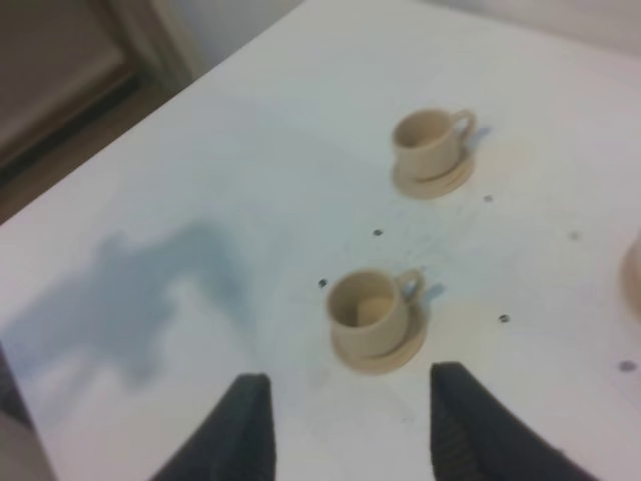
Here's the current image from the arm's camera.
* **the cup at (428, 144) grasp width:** 0.062 m
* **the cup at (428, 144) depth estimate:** 0.552 m
